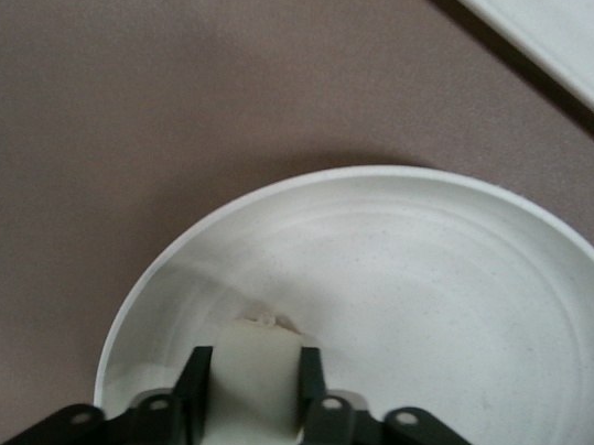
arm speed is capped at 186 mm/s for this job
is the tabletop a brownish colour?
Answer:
yes, it's brownish
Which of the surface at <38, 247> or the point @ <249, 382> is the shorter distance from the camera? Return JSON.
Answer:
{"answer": "point @ <249, 382>"}
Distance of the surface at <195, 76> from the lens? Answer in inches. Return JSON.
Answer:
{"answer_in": 5.9}
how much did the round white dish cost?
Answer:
can't tell from the photo
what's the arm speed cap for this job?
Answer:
the arm speed is capped at 186 mm/s.
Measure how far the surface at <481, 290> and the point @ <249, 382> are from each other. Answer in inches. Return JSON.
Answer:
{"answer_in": 3.6}
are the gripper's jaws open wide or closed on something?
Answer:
they're closed around a pale, off-white object.
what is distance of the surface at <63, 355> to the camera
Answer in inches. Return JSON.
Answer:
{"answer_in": 6.9}
